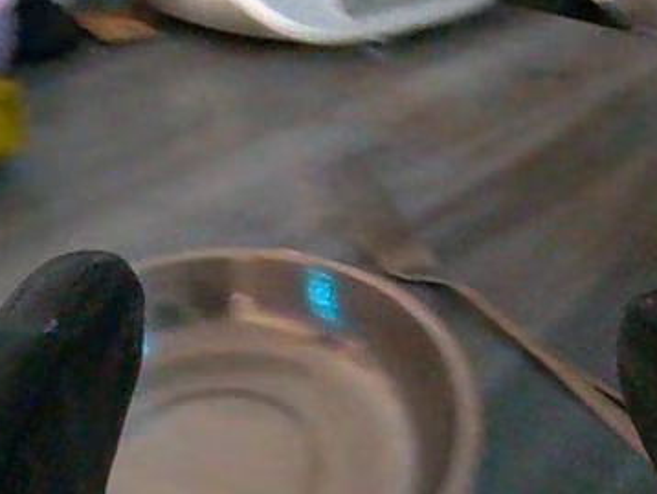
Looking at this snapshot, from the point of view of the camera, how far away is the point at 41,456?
6.8 cm

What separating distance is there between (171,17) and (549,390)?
520 mm

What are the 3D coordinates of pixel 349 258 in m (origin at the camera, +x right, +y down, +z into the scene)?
(0.009, 0.005, 0.317)

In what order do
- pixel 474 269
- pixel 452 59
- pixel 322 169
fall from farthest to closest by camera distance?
pixel 452 59, pixel 322 169, pixel 474 269

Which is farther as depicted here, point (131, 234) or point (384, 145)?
point (384, 145)

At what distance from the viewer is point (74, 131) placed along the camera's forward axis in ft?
1.499

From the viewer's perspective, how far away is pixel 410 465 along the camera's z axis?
0.215m

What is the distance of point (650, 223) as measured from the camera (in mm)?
333

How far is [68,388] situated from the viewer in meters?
0.074

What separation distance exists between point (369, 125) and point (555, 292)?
18.3 centimetres

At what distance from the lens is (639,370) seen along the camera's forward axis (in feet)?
0.313

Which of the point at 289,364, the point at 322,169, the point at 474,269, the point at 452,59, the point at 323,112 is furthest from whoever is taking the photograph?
the point at 452,59

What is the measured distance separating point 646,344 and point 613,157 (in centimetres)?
32.1

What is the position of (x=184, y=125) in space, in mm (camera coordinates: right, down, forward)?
(-88, -74, 456)

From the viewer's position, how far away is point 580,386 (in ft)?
0.805

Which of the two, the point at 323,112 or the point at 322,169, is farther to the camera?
the point at 323,112

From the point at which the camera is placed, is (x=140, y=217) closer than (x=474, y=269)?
No

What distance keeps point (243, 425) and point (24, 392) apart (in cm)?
17.5

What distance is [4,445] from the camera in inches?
2.45

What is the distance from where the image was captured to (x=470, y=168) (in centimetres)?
38.7

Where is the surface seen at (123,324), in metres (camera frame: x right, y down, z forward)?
(-0.026, 0.010, 0.094)

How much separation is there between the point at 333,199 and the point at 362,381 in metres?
0.138

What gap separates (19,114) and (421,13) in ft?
0.965
